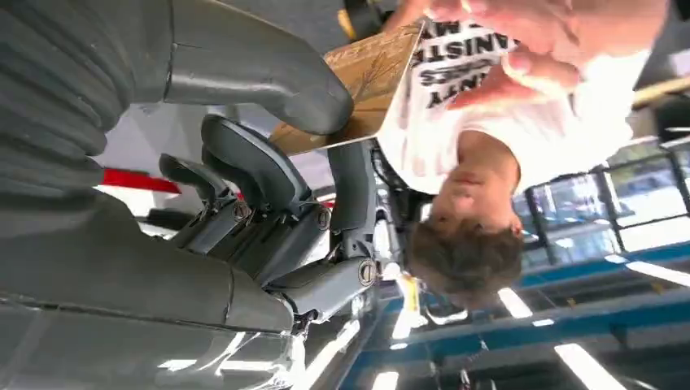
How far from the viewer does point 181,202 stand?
128.0 centimetres

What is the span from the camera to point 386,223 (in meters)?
1.884

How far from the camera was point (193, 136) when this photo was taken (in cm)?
127.2

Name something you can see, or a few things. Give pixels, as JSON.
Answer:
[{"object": "card", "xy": [366, 77]}]

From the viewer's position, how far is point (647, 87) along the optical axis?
202.0 centimetres
